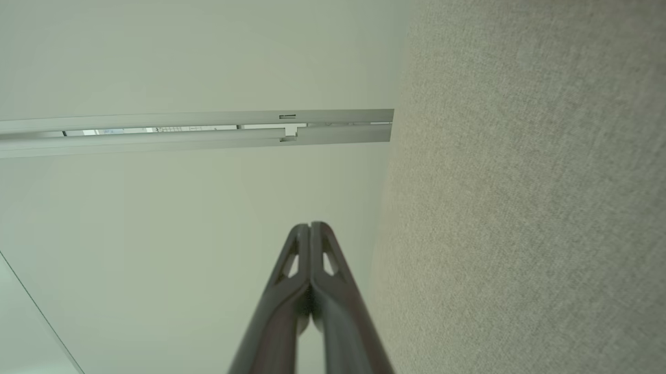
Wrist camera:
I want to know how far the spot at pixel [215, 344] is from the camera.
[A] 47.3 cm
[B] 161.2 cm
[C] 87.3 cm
C

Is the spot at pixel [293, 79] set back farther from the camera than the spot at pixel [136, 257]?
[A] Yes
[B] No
B

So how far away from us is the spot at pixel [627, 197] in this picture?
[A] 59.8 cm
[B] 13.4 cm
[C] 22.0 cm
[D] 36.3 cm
B

